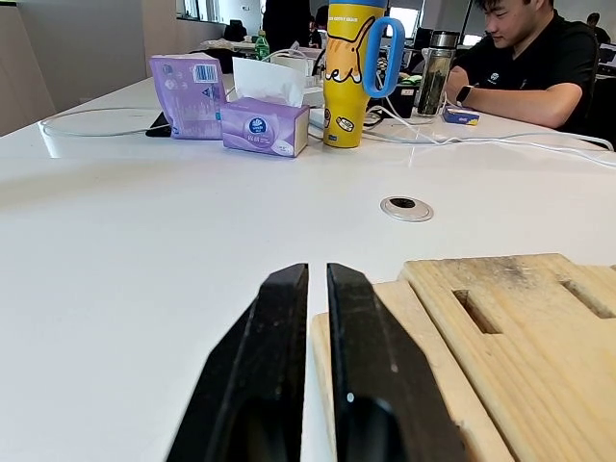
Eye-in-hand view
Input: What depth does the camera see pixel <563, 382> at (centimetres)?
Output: Approximately 14.4 cm.
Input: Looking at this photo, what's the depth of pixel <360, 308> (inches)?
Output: 2.8 in from the camera.
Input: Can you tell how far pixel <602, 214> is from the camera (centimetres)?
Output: Pixel <602, 214> sits about 36.0 cm away.
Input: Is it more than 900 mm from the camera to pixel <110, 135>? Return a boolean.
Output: False
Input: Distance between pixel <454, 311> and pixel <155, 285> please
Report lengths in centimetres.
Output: That's roughly 20.7 cm.
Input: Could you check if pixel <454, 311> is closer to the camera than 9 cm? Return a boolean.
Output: False
